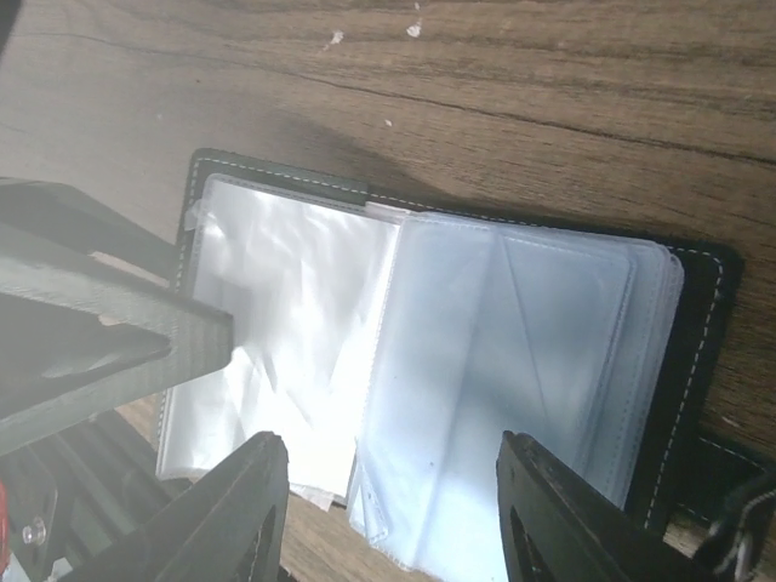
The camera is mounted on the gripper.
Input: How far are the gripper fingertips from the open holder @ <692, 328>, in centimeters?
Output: 7.5
